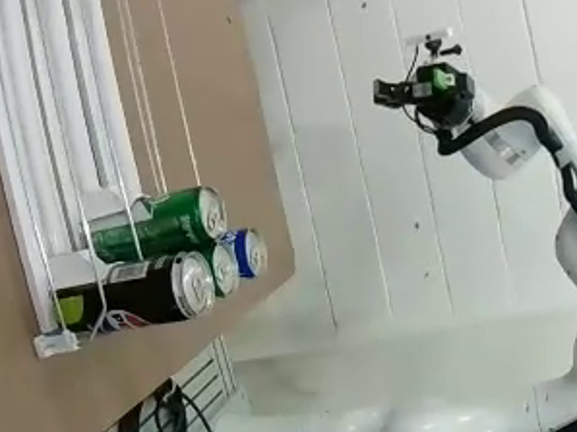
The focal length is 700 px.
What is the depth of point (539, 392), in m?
1.020
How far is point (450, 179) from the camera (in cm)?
206.0
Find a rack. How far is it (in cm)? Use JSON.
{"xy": [66, 144], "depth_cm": 61.8}
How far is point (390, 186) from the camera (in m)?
2.106
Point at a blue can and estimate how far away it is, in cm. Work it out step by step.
Position in the image: (246, 243)
Opposite edges: (235, 230), (260, 272)
Apparent span = √((260 - 235)² + (272 - 230)²) = 49 px
True span ≈ 5.1 cm
Distance from the camera = focal length · true span / apparent span = 700 · 5.1 / 49 = 72.9 cm
